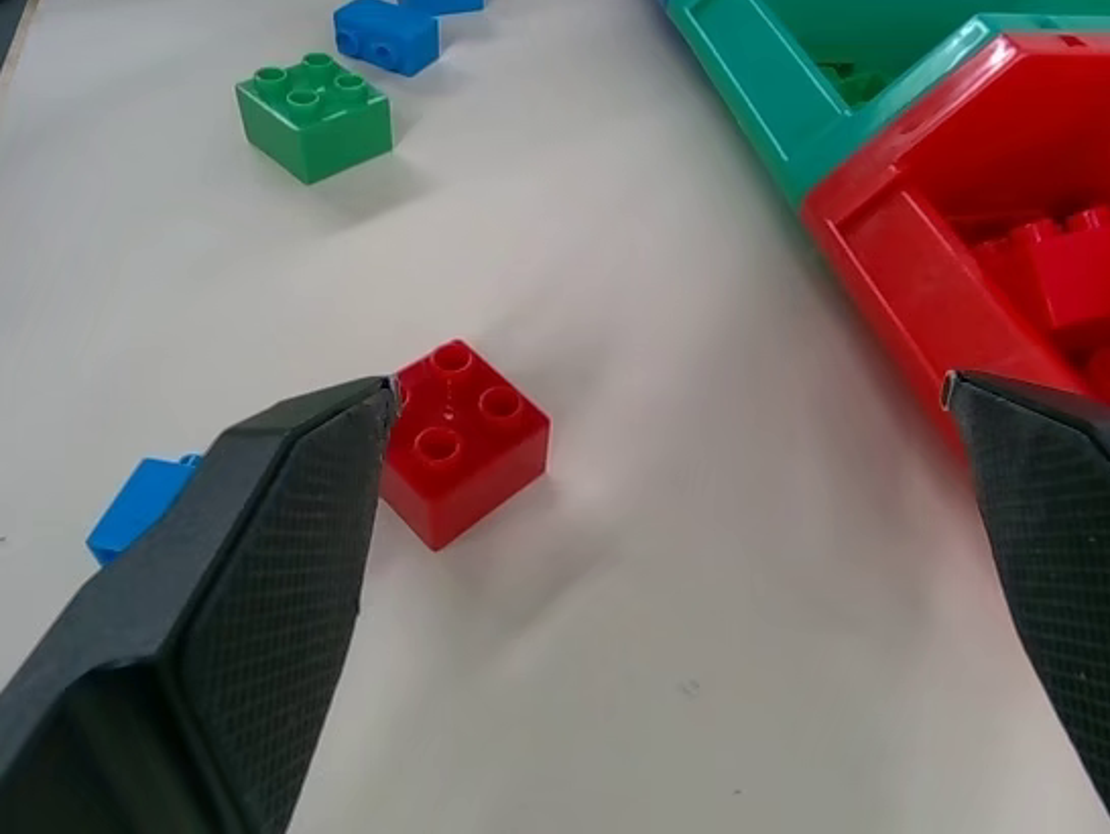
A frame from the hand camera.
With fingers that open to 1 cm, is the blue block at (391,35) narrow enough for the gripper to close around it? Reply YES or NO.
NO
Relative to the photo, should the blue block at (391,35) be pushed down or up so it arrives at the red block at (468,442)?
down
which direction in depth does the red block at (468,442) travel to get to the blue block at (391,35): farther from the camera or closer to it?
farther
